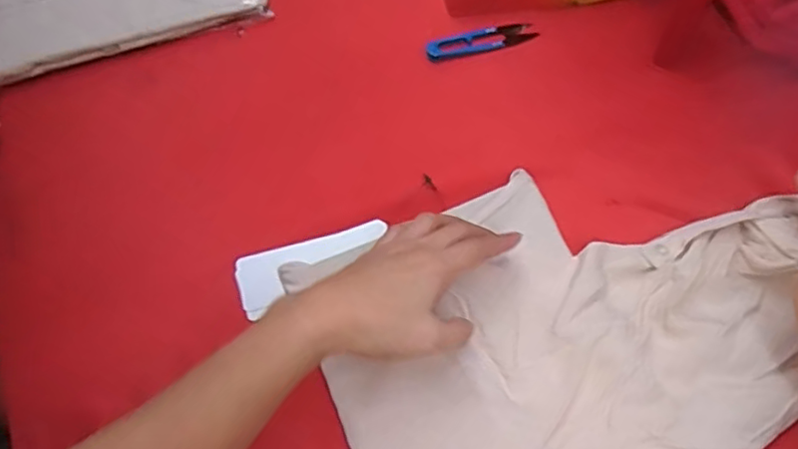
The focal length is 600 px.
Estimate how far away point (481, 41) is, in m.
0.545
